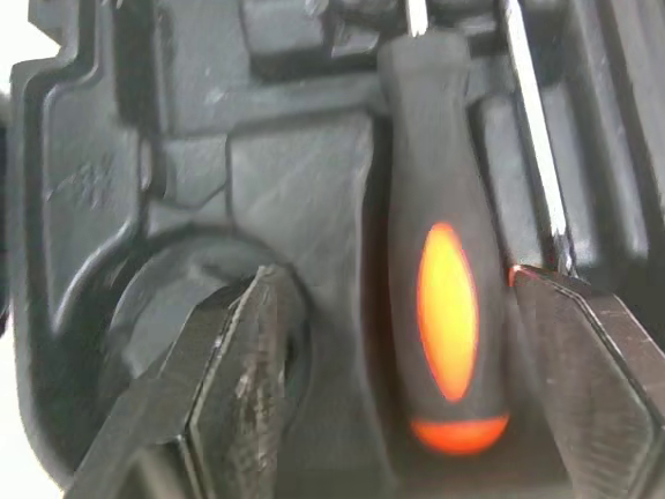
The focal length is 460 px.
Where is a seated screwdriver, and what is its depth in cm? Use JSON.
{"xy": [439, 162], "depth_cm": 9.7}
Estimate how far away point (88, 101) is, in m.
0.112
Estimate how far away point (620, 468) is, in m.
0.062
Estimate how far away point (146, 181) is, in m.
0.110
